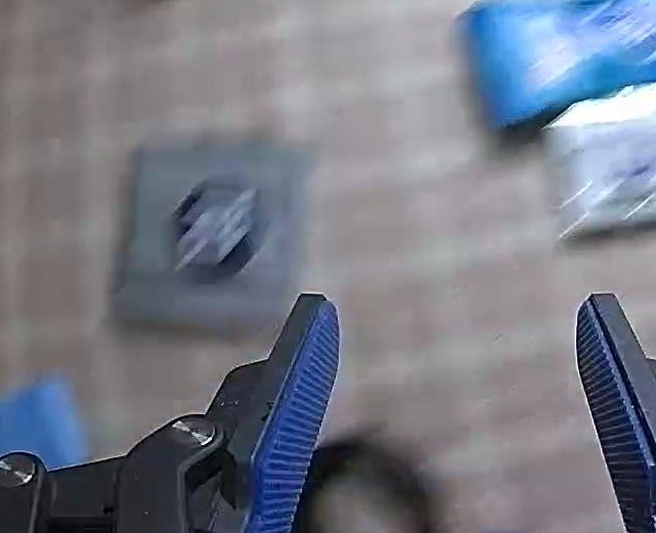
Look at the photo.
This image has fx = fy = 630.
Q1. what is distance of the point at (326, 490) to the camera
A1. About 21.4 centimetres.

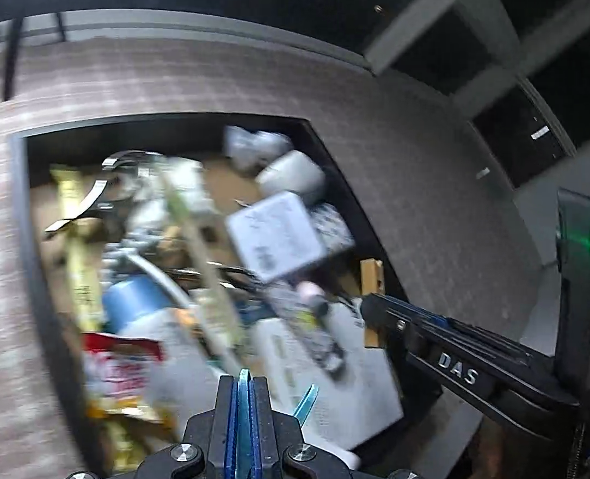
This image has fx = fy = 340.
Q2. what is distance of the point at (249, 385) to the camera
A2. About 10.7 centimetres.

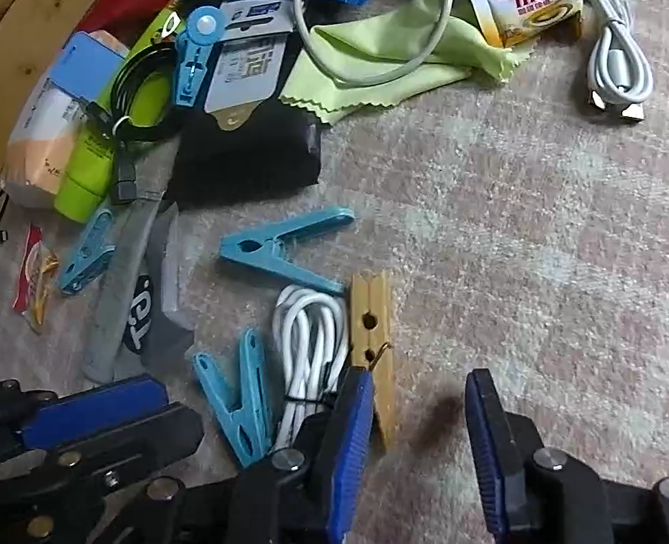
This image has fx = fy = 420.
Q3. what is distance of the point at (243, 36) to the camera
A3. About 17.7 centimetres.

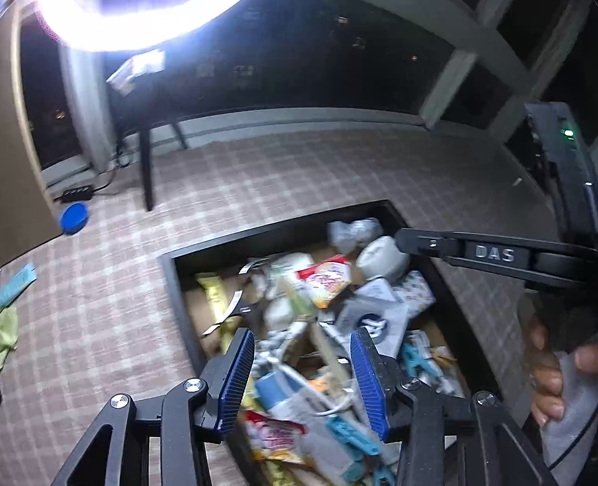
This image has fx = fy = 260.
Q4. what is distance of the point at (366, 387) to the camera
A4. About 8.0 centimetres.

